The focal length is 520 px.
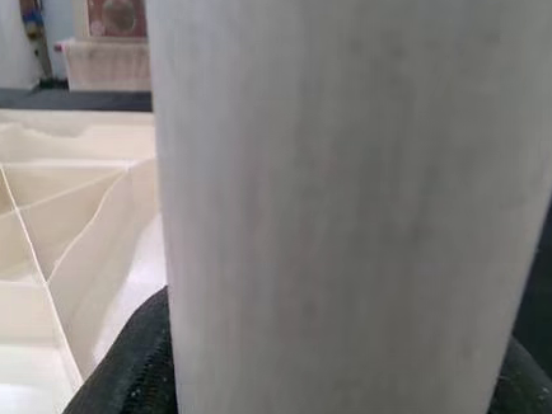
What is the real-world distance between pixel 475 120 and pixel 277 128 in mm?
21

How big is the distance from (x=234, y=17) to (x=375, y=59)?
15 millimetres

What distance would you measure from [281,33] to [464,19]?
0.059 ft

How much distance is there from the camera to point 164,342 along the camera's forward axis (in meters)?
0.068

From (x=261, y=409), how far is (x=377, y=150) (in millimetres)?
30

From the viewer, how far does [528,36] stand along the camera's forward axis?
5.3 cm

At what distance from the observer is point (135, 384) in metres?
0.061

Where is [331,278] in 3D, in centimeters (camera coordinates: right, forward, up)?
(0.6, 5.6, -0.8)

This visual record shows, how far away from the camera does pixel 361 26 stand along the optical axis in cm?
5.2

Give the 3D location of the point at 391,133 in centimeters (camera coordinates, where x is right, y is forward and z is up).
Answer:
(1.2, 5.4, 0.8)

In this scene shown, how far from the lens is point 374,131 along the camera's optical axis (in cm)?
5.4

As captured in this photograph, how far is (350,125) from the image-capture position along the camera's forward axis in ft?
0.178

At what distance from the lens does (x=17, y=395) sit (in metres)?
0.180

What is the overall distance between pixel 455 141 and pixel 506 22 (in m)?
0.012

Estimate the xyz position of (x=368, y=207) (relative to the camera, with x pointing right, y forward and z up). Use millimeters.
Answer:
(10, 56, 0)

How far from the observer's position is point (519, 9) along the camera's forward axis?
2.05 inches

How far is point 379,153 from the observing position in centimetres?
5.5

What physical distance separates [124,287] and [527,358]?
0.678ft
